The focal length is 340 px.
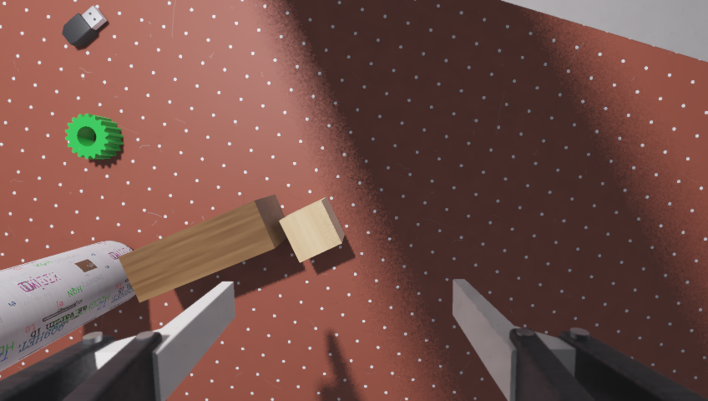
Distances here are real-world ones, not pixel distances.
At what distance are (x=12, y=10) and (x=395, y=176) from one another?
329 millimetres

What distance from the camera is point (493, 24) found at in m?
0.26

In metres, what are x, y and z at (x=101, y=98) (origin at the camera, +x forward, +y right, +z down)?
(0.276, -0.202, -0.081)

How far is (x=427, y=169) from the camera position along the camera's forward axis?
10.72 inches

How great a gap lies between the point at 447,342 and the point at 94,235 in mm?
307

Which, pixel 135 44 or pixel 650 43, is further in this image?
pixel 650 43

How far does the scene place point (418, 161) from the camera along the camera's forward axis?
0.27 m

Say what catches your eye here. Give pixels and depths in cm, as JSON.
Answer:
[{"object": "cube", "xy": [312, 229], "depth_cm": 24.6}, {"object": "block", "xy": [204, 248], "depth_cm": 23.0}, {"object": "can", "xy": [58, 296], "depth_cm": 20.8}, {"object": "plug", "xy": [83, 27], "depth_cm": 26.2}, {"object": "gear", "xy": [86, 135], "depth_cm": 27.2}]

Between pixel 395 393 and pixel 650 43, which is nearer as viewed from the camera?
pixel 395 393

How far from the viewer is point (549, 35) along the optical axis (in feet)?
0.85

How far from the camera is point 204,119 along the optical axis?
10.81 inches

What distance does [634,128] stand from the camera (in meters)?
0.26

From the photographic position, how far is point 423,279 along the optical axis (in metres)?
0.28

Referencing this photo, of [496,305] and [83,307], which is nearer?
[83,307]

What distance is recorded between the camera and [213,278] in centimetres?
28.7

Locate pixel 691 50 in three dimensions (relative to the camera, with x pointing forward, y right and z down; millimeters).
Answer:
(827, 810, -359)

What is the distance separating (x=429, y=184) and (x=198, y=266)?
0.18 m

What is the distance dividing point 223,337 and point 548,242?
27.9 cm
